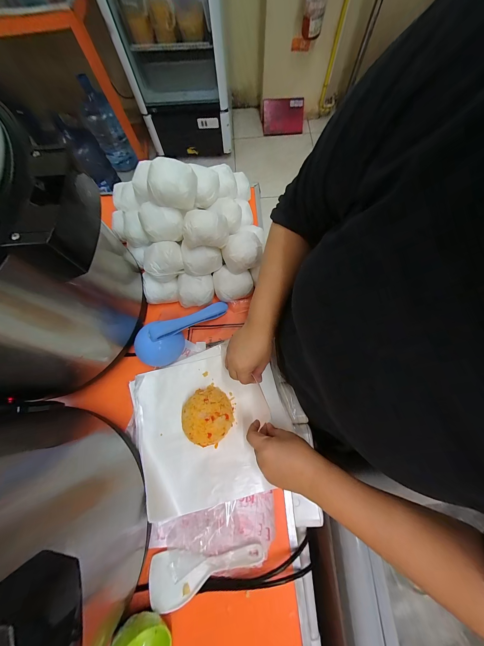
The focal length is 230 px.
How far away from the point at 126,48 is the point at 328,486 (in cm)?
178.0

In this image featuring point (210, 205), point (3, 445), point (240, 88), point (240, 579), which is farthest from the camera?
point (240, 88)

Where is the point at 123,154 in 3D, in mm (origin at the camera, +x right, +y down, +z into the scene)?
(-773, -1101, 1481)

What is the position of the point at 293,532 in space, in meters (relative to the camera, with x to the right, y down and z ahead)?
(0.088, 0.356, 0.386)

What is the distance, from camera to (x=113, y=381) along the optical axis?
1.586 ft

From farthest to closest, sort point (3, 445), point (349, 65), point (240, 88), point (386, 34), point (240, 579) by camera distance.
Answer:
point (240, 88)
point (349, 65)
point (386, 34)
point (240, 579)
point (3, 445)

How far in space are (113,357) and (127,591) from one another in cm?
35.0

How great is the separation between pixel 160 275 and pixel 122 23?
1.35 metres

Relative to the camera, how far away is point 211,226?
42.1 centimetres

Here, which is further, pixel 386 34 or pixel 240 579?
pixel 386 34

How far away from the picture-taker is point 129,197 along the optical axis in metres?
0.49

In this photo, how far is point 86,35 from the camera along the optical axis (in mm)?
909

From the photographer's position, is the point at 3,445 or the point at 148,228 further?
the point at 148,228

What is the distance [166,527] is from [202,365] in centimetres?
27.4

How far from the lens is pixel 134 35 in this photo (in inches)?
40.18

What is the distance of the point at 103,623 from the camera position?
28.0 cm

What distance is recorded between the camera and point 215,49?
1.18 meters

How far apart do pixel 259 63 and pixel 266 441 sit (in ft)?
8.58

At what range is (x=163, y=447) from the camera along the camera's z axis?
0.41m

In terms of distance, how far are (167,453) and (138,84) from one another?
1714mm

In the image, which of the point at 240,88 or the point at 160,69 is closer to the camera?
the point at 160,69

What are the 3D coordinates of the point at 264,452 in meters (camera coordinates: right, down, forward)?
(0.032, 0.180, 0.316)

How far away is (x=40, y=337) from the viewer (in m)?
0.34
